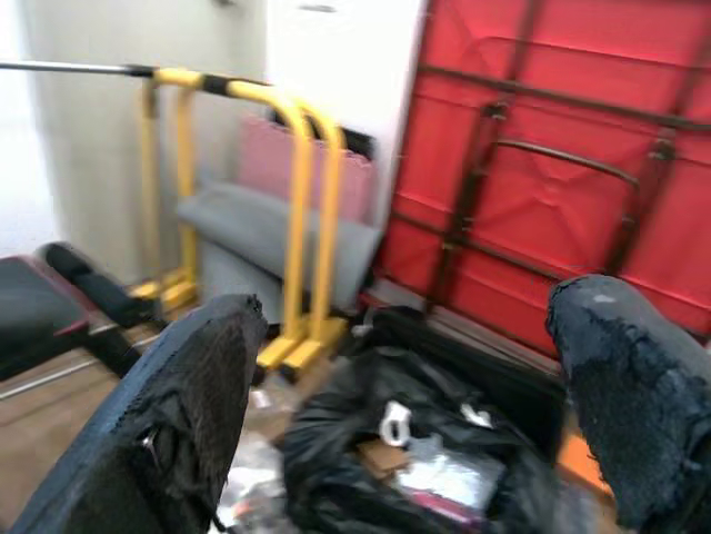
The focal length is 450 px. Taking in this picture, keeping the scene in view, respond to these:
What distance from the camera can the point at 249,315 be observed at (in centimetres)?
9.4

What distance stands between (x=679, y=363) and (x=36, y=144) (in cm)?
134.1

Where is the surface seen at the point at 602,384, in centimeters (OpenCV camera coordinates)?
(4.3, 2.1, 7.8)

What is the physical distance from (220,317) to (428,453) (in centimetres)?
96.0

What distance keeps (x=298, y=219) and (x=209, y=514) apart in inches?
43.16

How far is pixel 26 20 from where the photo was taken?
1012 millimetres

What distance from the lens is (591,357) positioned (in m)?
0.081

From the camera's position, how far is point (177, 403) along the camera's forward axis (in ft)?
0.228

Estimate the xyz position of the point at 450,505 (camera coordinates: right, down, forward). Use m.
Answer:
(0.180, 0.465, 0.858)

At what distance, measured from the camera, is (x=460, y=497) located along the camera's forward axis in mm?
878

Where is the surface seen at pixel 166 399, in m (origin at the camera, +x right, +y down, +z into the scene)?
(-0.029, 0.021, 0.069)

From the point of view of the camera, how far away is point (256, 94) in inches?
41.75

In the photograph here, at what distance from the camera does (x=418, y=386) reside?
3.405 feet

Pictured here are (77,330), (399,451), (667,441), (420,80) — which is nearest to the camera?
(667,441)

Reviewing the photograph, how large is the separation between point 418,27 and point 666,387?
3.976 feet

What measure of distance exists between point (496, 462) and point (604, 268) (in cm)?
49.0

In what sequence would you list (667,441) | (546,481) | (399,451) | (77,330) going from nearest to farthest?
(667,441) < (77,330) < (546,481) < (399,451)

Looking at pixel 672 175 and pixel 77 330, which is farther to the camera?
pixel 672 175

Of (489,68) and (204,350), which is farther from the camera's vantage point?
(489,68)

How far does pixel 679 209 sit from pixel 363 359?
0.732 metres

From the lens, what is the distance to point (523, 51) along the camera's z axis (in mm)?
1002

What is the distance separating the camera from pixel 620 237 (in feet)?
3.224

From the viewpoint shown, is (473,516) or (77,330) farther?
(473,516)
